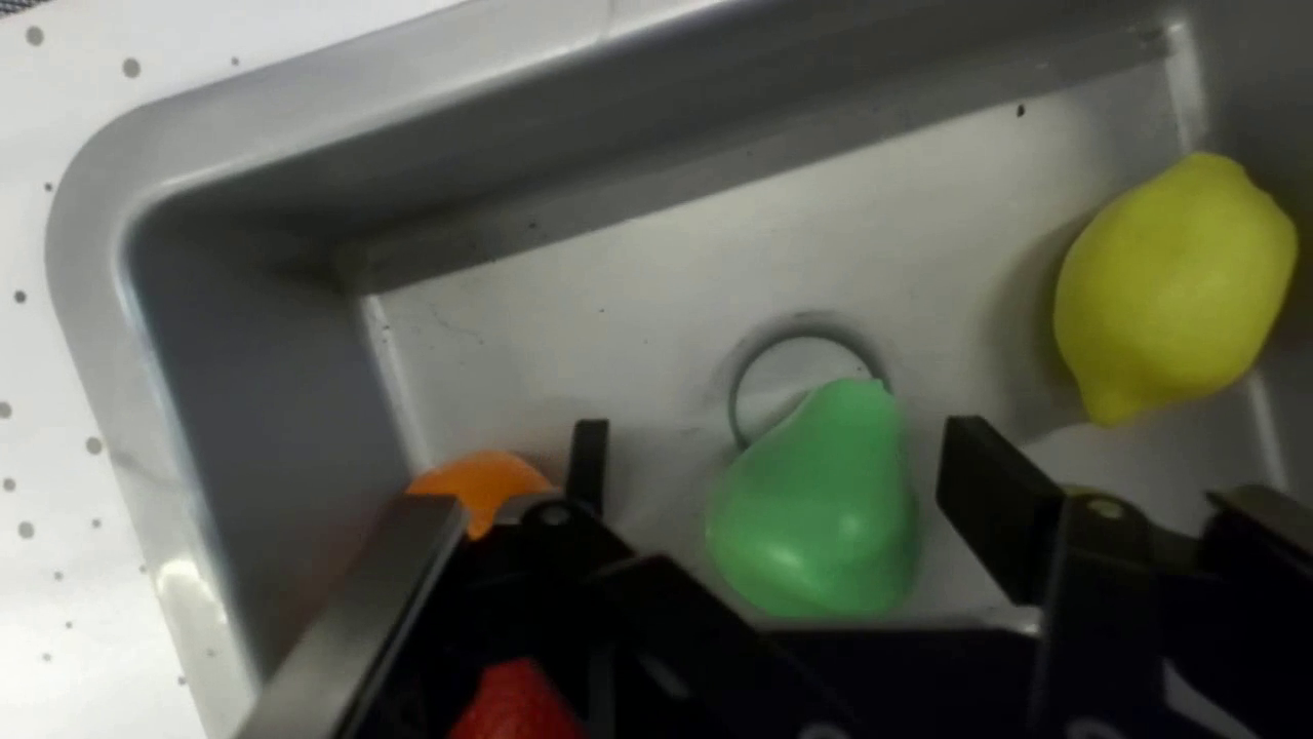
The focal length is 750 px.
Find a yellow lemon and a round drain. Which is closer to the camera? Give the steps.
Yellow lemon: pixel (1174, 293), depth ≈ 13.3 cm
Round drain: pixel (785, 385), depth ≈ 17.1 cm
Compare the depths: 13.3 < 17.1
Closer to the camera: yellow lemon
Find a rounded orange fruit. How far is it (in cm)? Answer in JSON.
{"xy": [481, 483], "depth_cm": 15.9}
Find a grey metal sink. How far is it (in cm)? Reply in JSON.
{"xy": [98, 216], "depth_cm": 12.5}
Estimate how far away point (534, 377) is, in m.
0.178
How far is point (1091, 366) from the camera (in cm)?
14.4
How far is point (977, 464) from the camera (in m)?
0.151
